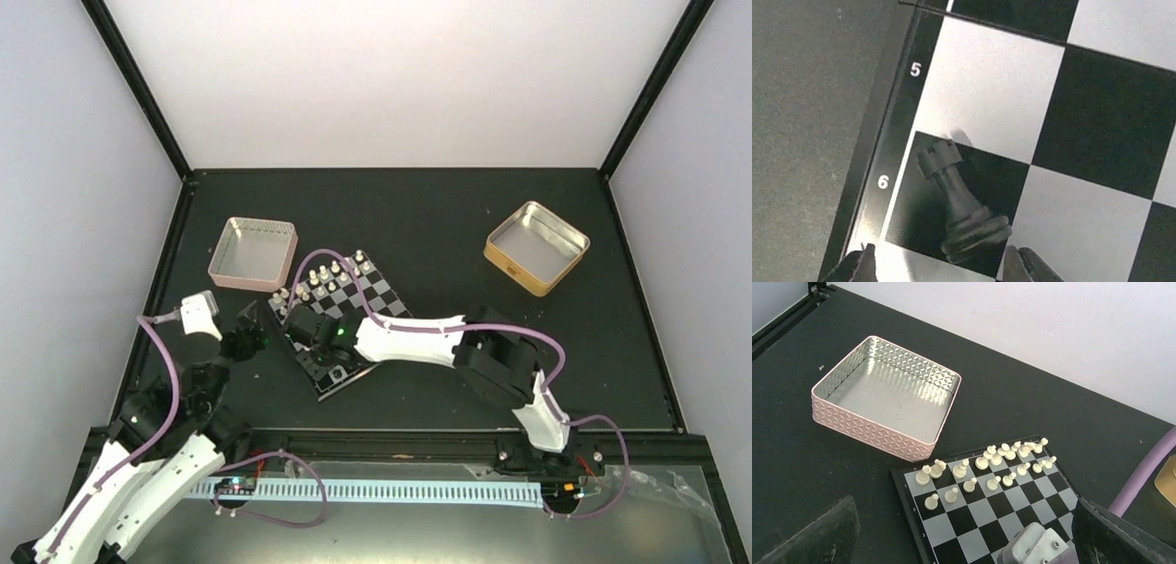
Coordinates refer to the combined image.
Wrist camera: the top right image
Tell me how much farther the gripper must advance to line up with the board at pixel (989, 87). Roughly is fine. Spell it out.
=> thirty-four millimetres
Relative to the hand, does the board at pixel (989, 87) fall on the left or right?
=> right
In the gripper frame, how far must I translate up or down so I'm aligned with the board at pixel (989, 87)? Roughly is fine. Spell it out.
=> up thirty-one millimetres
